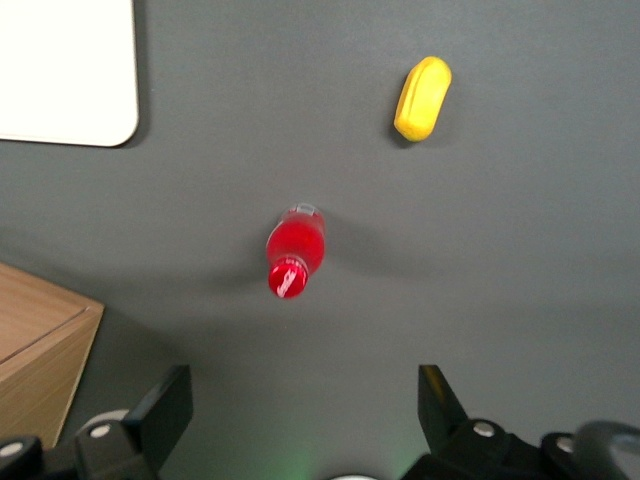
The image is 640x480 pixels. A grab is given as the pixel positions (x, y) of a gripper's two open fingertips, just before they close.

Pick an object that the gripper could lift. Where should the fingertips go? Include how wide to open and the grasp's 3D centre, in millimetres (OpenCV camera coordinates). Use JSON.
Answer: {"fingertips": [[258, 259], [322, 273]], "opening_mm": 50, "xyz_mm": [-26, 20, 295]}

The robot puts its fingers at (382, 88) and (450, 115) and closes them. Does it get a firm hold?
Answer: Yes

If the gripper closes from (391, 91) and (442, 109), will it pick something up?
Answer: Yes

